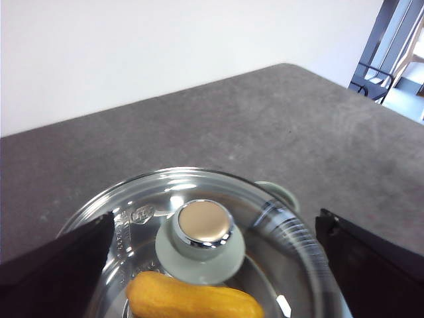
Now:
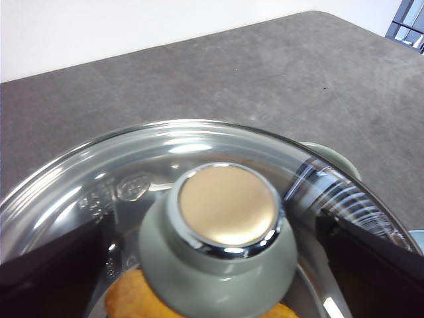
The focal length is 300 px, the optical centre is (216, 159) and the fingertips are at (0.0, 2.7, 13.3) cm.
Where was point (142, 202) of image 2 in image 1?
[150, 225]
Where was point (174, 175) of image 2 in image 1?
[170, 207]
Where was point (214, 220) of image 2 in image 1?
[197, 229]
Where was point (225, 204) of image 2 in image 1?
[203, 221]
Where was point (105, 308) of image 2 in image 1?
[126, 297]
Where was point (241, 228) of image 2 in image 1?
[211, 233]
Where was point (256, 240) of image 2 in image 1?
[218, 239]
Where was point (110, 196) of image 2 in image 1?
[128, 220]
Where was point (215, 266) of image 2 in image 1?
[198, 253]
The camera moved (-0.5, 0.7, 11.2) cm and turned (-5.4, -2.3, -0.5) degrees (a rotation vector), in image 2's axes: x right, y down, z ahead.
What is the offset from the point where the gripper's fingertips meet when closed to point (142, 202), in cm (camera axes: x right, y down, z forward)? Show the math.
Match in image 1: (150, 225)
Lens distortion: small
Corrected for the turn = (150, 225) rotated by (5.4, 2.3, 0.5) degrees = (163, 195)
Disparity in x = 163 - 142 = 21 px
Pixels from centre = 163 - 216 = -53 px
Depth = (focal length · move right - pixels from centre · move ahead) / disparity = (300 · (-0.5) - (-53) · 11.2) / 21 = (-150 - (-593.6)) / 21 = 443.6 / 21 = 21.1 cm
Right of the camera = (x - centre x) · depth / focal length = (142 - 216) · 21.1 / 300 = -5.2 cm
Down from the camera = (y - centre y) · depth / focal length = (202 - 159) · 21.1 / 300 = 3.0 cm
Offset = (right, down, depth) - fingertips = (-5.2, 3.0, 21.1) - (0.0, 2.7, 13.3) = (-5.2, 0.3, 7.8) cm
Would the fingertips close on that exact spot? no
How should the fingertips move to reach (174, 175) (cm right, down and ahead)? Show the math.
Match in image 1: (170, 207)
Lens distortion: small
Corrected for the turn = (170, 207) rotated by (5.4, 2.3, 0.5) degrees = (182, 178)
Disparity in x = 182 - 174 = 8 px, too small to triangulate
Estimated depth ≈ 21.3 cm
Right of the camera = (x - centre x) · depth / focal length = (174 - 216) · 21.3 / 300 = -3.0 cm
Down from the camera = (y - centre y) · depth / focal length = (175 - 159) · 21.3 / 300 = 1.1 cm
Offset = (right, down, depth) - fingertips = (-3.0, 1.1, 21.3) - (0.0, 2.7, 13.3) = (-3.0, -1.6, 8.0) cm
Would the fingertips close on that exact spot? no
